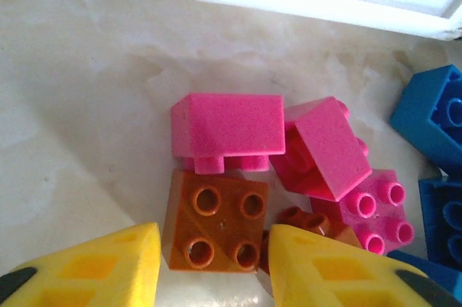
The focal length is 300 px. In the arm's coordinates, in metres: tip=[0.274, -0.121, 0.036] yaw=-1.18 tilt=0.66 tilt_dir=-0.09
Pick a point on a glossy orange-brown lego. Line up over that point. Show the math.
Glossy orange-brown lego: pixel (214, 221)
Where the gripper would land: (211, 236)
Error right in the image ≈ 0.001 m
Error up in the image ≈ 0.005 m
Image right, in the arm's axes = (cos(yaw), sin(yaw)) = (cos(-1.18), sin(-1.18)) = (0.381, -0.925)
Image up, in the arm's axes = (-sin(yaw), cos(yaw)) = (0.925, 0.381)
Move = error right * image right + error up * image up = 0.001 * (0.381, -0.925) + 0.005 * (0.925, 0.381) = (0.005, 0.001) m
New position = tip + move = (0.274, -0.121) + (0.005, 0.001) = (0.279, -0.120) m
Length of the move = sqrt(0.005^2 + 0.001^2) = 0.005 m
Lined up already (within 0.02 m)? 0.005 < 0.02, so yes
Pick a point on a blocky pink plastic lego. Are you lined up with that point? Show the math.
Blocky pink plastic lego: pixel (231, 130)
Where the gripper would land: (211, 236)
Error right in the image ≈ 0.003 m
Error up in the image ≈ 0.032 m
Image right, in the arm's axes = (cos(yaw), sin(yaw)) = (cos(-1.18), sin(-1.18)) = (0.381, -0.925)
Image up, in the arm's axes = (-sin(yaw), cos(yaw)) = (0.925, 0.381)
Move = error right * image right + error up * image up = 0.003 * (0.381, -0.925) + 0.032 * (0.925, 0.381) = (0.031, 0.009) m
New position = tip + move = (0.274, -0.121) + (0.031, 0.009) = (0.305, -0.112) m
Length of the move = sqrt(0.031^2 + 0.009^2) = 0.032 m
Lined up (within 0.02 m)? 0.032 >= 0.02, so no
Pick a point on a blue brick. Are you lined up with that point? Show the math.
Blue brick: pixel (440, 193)
Where the gripper would land: (211, 236)
Error right in the image ≈ 0.123 m
Error up in the image ≈ 0.010 m
Image right, in the arm's axes = (cos(yaw), sin(yaw)) = (cos(-1.18), sin(-1.18)) = (0.381, -0.925)
Image up, in the arm's axes = (-sin(yaw), cos(yaw)) = (0.925, 0.381)
Move = error right * image right + error up * image up = 0.123 * (0.381, -0.925) + 0.010 * (0.925, 0.381) = (0.056, -0.110) m
New position = tip + move = (0.274, -0.121) + (0.056, -0.110) = (0.330, -0.231) m
Length of the move = sqrt(0.056^2 + (-0.110)^2) = 0.123 m
Lined up (within 0.02 m)? 0.123 >= 0.02, so no
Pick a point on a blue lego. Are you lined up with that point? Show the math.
Blue lego: pixel (427, 117)
Where the gripper would land: (211, 236)
Error right in the image ≈ 0.097 m
Error up in the image ≈ 0.044 m
Image right, in the arm's axes = (cos(yaw), sin(yaw)) = (cos(-1.18), sin(-1.18)) = (0.381, -0.925)
Image up, in the arm's axes = (-sin(yaw), cos(yaw)) = (0.925, 0.381)
Move = error right * image right + error up * image up = 0.097 * (0.381, -0.925) + 0.044 * (0.925, 0.381) = (0.078, -0.073) m
New position = tip + move = (0.274, -0.121) + (0.078, -0.073) = (0.352, -0.194) m
Length of the move = sqrt(0.078^2 + (-0.073)^2) = 0.107 m
Lined up (within 0.02 m)? 0.107 >= 0.02, so no
